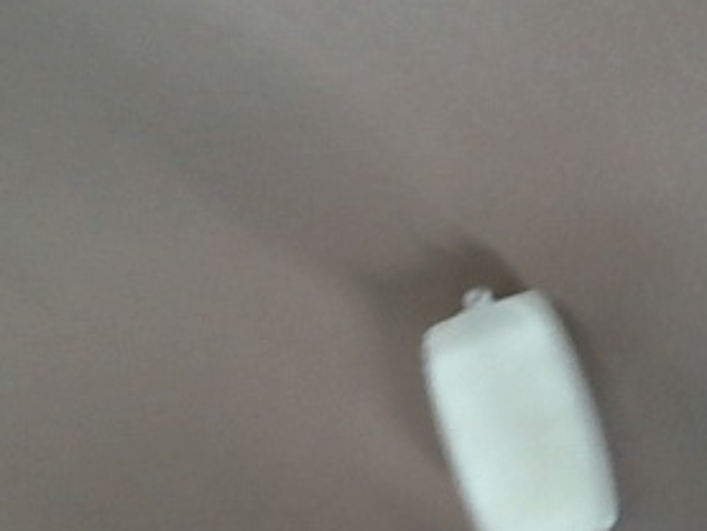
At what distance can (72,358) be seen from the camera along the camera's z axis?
29.3cm

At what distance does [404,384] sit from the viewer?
28.2 cm

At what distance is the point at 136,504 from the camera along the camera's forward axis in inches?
11.80

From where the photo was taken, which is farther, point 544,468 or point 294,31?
point 294,31

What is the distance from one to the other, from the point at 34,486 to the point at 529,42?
193mm

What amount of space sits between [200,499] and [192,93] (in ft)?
0.387

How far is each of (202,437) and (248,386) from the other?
0.070ft

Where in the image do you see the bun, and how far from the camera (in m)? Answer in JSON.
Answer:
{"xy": [516, 427], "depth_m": 0.245}

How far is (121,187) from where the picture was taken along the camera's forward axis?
0.281 meters

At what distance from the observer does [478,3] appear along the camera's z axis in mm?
258

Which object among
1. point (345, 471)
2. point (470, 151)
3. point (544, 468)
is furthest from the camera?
point (345, 471)

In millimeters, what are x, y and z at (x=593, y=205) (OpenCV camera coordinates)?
(65, -16, 264)

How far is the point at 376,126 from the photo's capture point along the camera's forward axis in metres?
0.268

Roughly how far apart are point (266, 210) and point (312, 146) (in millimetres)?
22

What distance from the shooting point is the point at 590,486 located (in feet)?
0.801

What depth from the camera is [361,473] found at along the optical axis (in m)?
0.289

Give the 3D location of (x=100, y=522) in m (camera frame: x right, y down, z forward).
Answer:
(-0.075, 0.077, 0.302)

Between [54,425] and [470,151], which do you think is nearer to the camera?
[470,151]
